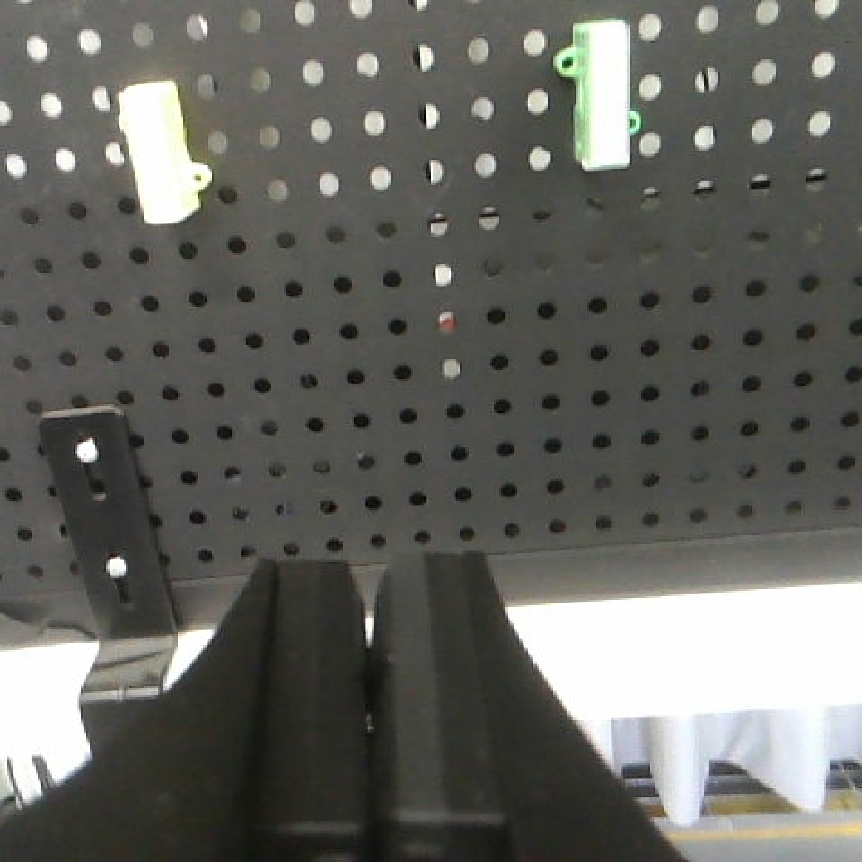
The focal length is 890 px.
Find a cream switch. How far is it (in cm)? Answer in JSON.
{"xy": [158, 151], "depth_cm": 25.7}
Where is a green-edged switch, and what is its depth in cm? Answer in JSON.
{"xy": [602, 94], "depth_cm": 24.5}
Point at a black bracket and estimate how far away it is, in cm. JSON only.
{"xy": [103, 521], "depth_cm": 31.9}
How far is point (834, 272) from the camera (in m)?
0.278
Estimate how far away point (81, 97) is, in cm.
26.9
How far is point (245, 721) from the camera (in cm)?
7.7
